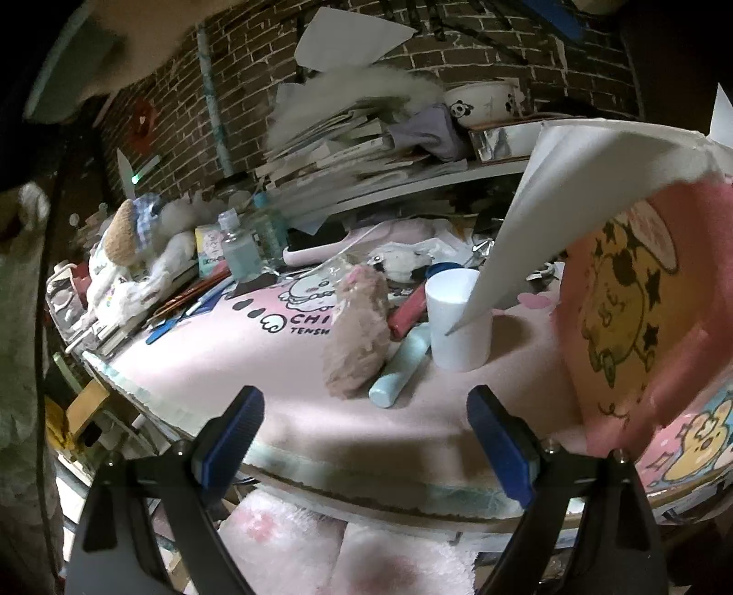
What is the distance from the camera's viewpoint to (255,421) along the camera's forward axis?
4.15 inches

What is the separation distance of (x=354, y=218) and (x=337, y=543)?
0.430 metres

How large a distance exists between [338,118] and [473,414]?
0.427m

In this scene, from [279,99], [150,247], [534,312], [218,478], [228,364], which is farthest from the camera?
[279,99]

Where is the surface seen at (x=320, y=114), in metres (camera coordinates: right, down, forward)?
(-0.087, -0.368, 0.427)

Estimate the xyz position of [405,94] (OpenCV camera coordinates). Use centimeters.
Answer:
(7.1, -39.2, 39.5)

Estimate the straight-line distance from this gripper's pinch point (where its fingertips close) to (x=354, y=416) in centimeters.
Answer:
3.8

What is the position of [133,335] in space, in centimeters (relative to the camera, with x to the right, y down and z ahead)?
(-36.7, 4.0, 32.8)

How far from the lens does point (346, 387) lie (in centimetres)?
15.8

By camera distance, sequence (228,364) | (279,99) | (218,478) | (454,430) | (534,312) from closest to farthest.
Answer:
1. (218,478)
2. (454,430)
3. (534,312)
4. (228,364)
5. (279,99)

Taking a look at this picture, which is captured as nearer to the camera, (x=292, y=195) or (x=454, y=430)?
(x=454, y=430)

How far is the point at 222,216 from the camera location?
33.9 cm

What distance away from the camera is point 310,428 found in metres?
0.154

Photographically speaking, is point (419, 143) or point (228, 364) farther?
point (419, 143)

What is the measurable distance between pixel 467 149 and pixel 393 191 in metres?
0.148

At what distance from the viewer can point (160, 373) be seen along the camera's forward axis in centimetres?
23.5

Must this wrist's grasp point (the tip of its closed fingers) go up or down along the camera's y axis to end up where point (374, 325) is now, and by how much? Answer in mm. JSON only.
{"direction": "up", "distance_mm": 28}

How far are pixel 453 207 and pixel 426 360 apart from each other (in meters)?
0.300

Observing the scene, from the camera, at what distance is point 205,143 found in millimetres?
744

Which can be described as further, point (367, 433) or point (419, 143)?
point (419, 143)

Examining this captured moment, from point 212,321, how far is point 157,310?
0.403ft

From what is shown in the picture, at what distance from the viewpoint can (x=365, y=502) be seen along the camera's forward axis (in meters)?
0.110

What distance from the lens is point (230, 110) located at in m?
0.652

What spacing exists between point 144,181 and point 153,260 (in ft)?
3.480

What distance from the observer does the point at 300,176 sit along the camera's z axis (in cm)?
43.6

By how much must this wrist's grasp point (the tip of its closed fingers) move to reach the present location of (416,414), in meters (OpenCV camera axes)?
(0.027, 0.021, 0.018)

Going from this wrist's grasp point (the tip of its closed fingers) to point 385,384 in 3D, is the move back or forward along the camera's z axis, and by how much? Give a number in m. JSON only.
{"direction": "forward", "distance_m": 0.022}
